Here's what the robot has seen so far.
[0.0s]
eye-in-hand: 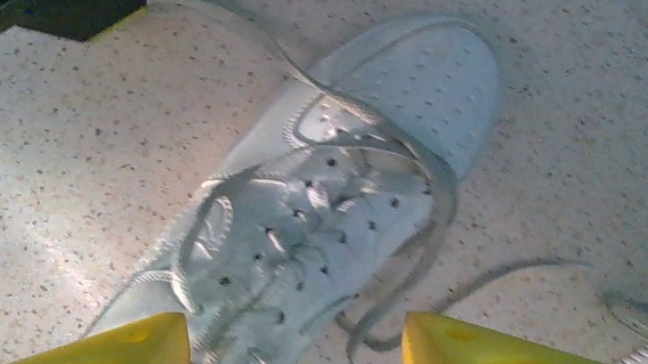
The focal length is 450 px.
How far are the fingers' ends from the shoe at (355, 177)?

~9.0 cm.

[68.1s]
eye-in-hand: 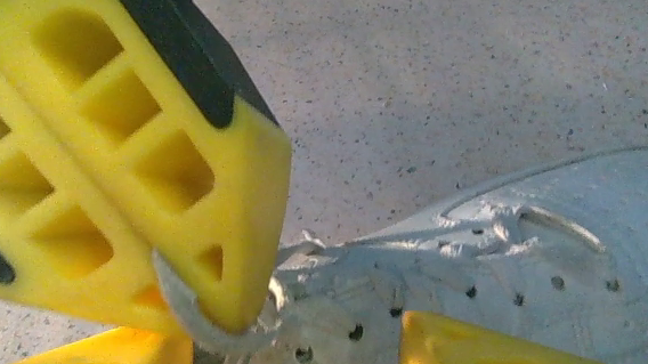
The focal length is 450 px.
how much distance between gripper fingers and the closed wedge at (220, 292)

~3.0 cm.

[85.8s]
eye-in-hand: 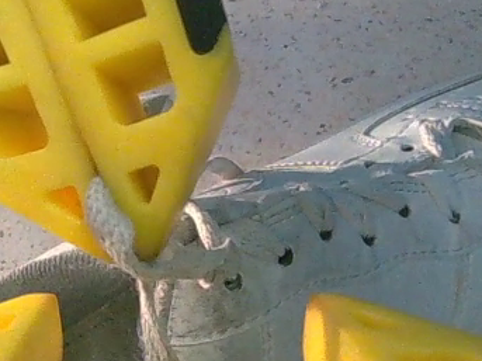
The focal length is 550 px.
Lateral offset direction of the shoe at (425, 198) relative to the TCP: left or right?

Right.

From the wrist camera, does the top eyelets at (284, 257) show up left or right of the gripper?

Right.

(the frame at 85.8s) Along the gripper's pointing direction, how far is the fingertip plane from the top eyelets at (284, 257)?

~3.4 cm.

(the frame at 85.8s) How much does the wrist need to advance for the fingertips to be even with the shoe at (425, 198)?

~5.3 cm.

